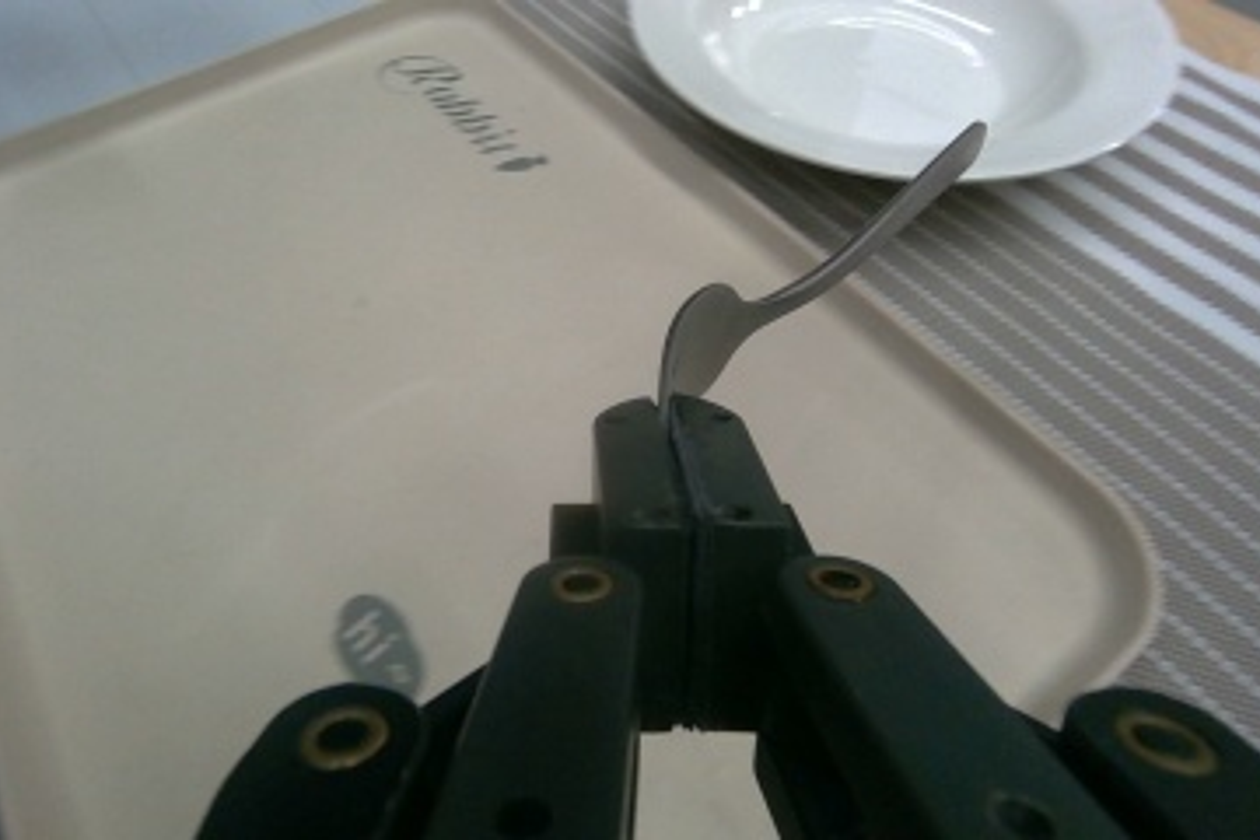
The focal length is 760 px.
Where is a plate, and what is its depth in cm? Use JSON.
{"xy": [904, 68], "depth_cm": 32.3}
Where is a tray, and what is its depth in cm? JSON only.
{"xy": [204, 383], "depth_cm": 24.5}
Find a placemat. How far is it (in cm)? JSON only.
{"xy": [1146, 351], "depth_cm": 24.8}
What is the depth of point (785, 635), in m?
0.07
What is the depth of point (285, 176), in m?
0.30
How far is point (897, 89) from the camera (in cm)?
31.5
